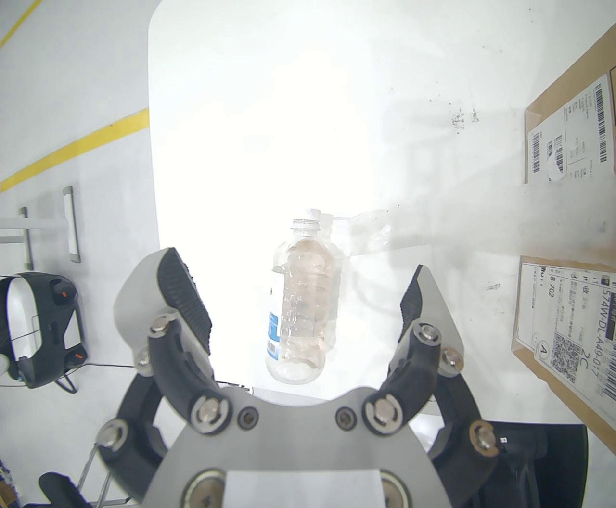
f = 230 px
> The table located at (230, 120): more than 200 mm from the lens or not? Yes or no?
yes
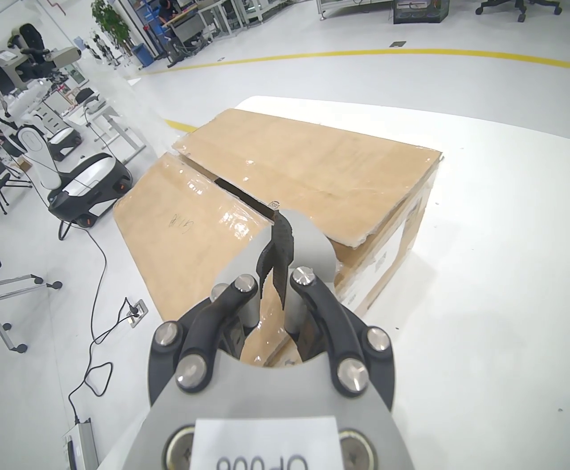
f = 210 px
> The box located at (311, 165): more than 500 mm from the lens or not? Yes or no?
no
